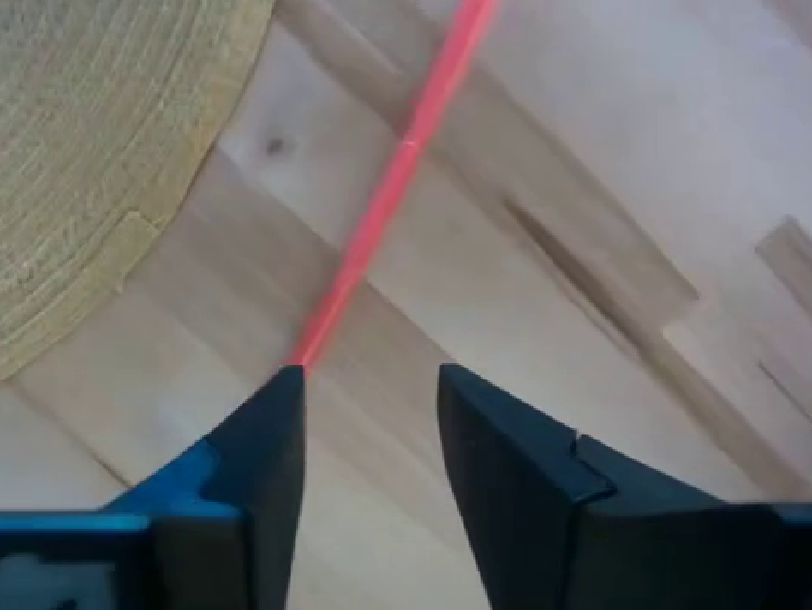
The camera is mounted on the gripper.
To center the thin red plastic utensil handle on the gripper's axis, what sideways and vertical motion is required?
Left by 0.4 centimetres, then up by 1.1 centimetres
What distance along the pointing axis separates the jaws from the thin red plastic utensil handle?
About 4.6 centimetres
